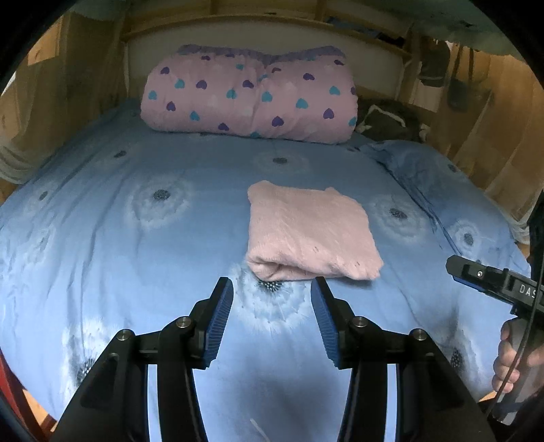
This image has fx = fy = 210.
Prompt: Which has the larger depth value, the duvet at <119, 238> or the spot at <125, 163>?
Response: The spot at <125, 163>.

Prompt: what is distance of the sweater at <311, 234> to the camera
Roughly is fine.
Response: Roughly 31 cm.

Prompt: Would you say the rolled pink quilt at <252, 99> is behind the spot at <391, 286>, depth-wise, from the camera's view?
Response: Yes.

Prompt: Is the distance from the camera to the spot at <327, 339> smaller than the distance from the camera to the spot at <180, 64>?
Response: Yes.

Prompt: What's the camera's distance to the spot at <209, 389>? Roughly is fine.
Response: Roughly 19 cm.

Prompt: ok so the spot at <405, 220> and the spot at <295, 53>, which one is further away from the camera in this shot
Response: The spot at <295, 53>.

